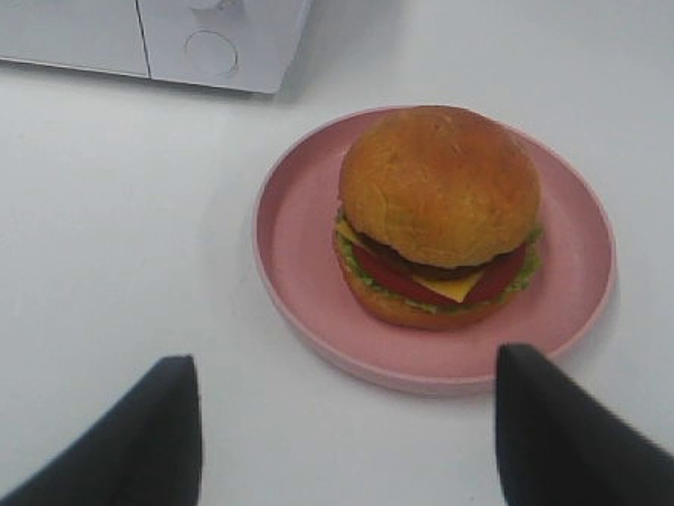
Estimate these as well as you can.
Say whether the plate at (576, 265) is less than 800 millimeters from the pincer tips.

Yes.

